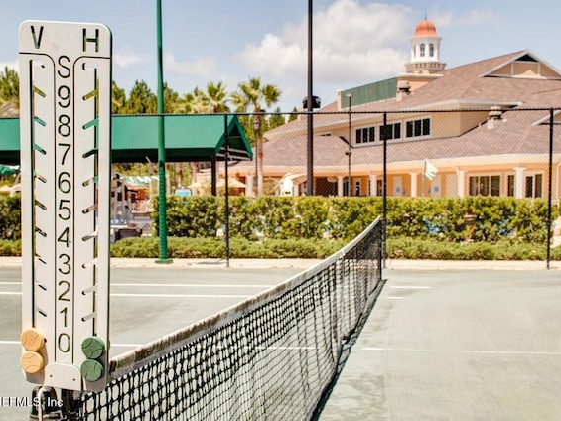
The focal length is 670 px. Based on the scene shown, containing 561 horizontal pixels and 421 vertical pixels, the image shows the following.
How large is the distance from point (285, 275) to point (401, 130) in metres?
26.9

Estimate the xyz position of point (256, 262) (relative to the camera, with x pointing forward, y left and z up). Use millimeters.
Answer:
(17211, 610, -1333)

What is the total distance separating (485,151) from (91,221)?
32.0 m

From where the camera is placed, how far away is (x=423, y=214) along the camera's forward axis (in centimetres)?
1840

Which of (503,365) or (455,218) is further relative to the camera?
(455,218)

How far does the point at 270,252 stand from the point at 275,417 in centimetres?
1265

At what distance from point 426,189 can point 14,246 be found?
2428cm

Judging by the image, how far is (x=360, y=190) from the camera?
41183 millimetres

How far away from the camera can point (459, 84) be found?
40.2 m

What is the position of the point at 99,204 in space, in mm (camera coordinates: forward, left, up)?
(2240, 604, 22)

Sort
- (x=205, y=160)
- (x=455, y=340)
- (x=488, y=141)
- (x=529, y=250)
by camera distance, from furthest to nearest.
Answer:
(x=488, y=141), (x=205, y=160), (x=529, y=250), (x=455, y=340)

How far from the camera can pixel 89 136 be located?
2.24m

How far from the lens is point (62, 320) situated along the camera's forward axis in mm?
2236

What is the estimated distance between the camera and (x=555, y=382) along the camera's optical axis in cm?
707

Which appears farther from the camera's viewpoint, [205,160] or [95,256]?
[205,160]

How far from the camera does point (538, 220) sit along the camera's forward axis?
17.9 meters

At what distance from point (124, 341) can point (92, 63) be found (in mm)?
7100

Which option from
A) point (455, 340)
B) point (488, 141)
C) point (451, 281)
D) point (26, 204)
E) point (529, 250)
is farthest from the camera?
point (488, 141)

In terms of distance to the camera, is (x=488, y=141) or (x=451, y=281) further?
(x=488, y=141)

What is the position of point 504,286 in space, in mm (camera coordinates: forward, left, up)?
(13508, -4474, -1515)

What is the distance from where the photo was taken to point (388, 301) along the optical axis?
1187 cm

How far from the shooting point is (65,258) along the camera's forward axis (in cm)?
224

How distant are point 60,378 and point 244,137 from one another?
730 inches
